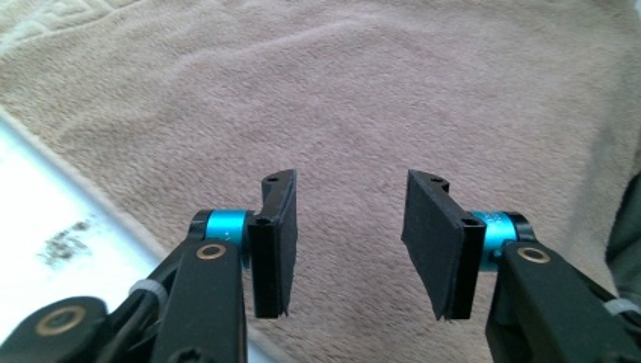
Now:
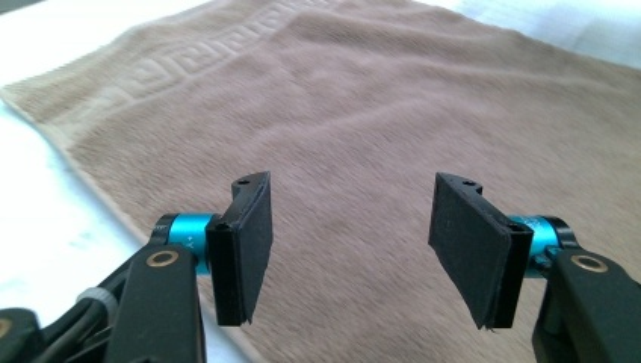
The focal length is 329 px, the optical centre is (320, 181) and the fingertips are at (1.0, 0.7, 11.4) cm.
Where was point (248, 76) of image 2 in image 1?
[177, 8]
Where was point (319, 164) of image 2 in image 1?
[242, 81]
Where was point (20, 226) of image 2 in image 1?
out of view
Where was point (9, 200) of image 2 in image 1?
out of view
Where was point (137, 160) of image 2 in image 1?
[51, 87]
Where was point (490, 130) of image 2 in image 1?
[421, 45]
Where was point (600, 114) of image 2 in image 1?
[534, 26]
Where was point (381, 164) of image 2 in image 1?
[305, 78]
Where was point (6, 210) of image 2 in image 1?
out of view
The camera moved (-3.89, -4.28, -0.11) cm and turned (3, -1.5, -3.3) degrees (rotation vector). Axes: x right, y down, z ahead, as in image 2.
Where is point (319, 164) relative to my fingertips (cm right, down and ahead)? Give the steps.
In image 1: (242, 81)
Lens distortion: small
Corrected for the turn = (242, 81) rotated by (-3, 1.5, 3.3) degrees = (257, 96)
Parallax in y = 96 - 164 = -68 px
Pixels from centre = 96 - 181 = -85 px
Depth = (focal length × move down - pixels from centre × move ahead) / parallax = (329 × (-4.28) - (-85) × (-0.11)) / (-68) = (-1408.12 - 9.35) / (-68) = -1417.47 / (-68) = 20.8 cm
Right of the camera = (x - centre x) × depth / focal length = (319 - 320) × 20.8 / 329 = -0.1 cm
Down from the camera = (y - centre y) × depth / focal length = (164 - 181) × 20.8 / 329 = -1.1 cm
Offset = (right, down, depth) - fingertips = (-0.1, -1.1, 20.8) - (1.0, 0.7, 11.4) = (-1.1, -1.8, 9.4) cm
Would the fingertips close on that exact spot? no
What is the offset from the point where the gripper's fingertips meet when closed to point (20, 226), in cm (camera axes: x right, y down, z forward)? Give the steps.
In image 1: out of view, so can't triangulate
Depth ≈ 17.8 cm
Right of the camera ≈ -16.4 cm
Down from the camera ≈ 2.4 cm
Offset = (right, down, depth) - fingertips = (-16.4, 2.4, 17.8) - (1.0, 0.7, 11.4) = (-17.4, 1.7, 6.4) cm
Would the fingertips close on that exact spot? no
